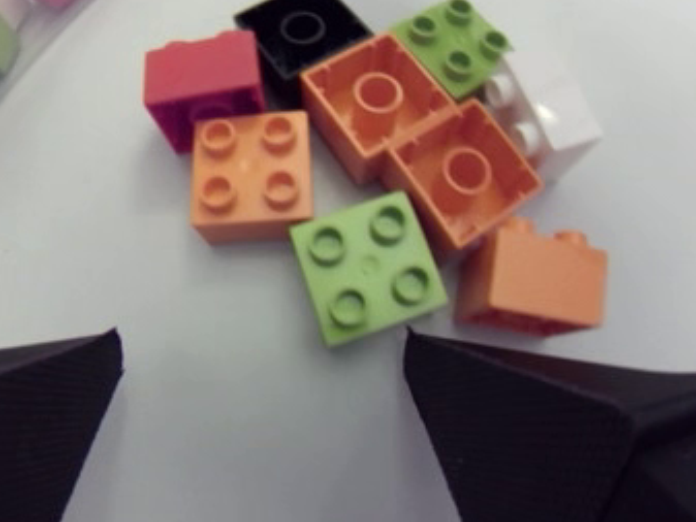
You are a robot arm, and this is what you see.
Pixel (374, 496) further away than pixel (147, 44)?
No.
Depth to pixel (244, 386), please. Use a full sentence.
Along the camera's viewing axis, pixel (244, 386) is 124 mm out.
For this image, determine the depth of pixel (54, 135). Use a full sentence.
Measured from the camera, pixel (54, 135) is 139 mm away.
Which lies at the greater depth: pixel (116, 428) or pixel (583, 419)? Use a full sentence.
Of the pair pixel (116, 428) and pixel (583, 419), the one farther out is pixel (116, 428).
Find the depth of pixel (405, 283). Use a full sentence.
Along the camera's viewing axis, pixel (405, 283) is 114 mm out.
